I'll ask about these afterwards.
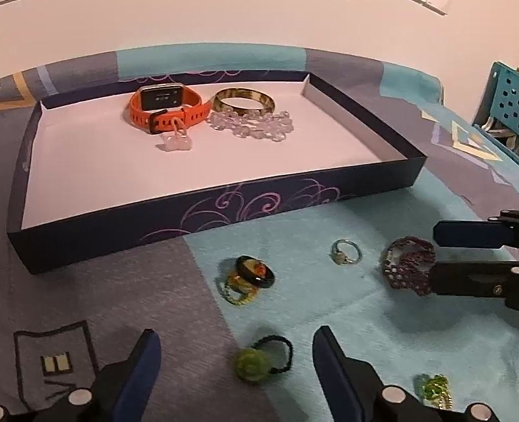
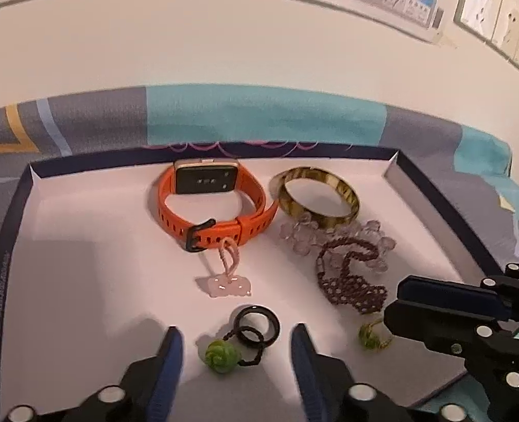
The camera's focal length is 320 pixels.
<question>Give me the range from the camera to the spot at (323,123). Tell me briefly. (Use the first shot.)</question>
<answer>It's roughly 31.9 cm from the lens.</answer>
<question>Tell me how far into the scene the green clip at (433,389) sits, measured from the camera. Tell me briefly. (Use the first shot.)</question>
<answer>The green clip at (433,389) sits about 12.0 cm away.</answer>
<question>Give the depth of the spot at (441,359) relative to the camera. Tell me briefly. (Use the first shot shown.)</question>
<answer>Estimated at 13.9 cm.</answer>
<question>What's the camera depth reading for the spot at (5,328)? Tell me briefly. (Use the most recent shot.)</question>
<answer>Somewhere near 9.9 cm.</answer>
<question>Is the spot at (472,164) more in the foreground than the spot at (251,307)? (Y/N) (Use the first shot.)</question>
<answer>N</answer>
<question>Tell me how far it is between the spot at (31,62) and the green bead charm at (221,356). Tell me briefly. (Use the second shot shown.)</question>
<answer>It comes to 26.2 cm.</answer>
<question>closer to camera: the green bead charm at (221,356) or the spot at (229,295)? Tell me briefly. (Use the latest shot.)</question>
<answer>The nearer one is the green bead charm at (221,356).</answer>
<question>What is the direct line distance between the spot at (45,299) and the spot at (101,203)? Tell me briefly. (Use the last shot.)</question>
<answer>approx 7.5 cm</answer>
